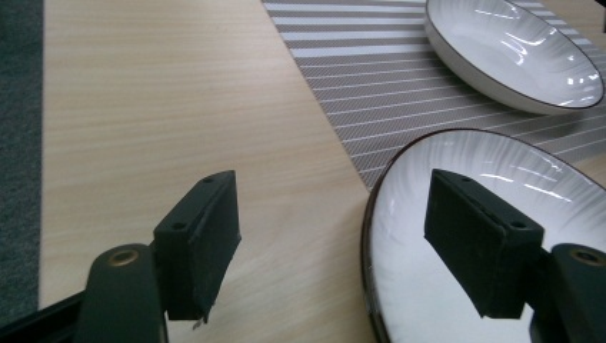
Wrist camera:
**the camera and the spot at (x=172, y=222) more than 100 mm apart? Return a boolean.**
false

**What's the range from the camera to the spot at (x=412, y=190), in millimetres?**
~172 mm

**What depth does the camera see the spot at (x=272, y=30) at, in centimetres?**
~26.5 cm

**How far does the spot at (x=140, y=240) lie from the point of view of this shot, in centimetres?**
~14.6 cm

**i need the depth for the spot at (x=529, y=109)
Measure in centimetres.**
~25.6 cm

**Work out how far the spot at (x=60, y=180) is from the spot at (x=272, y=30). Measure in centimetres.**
~19.3 cm

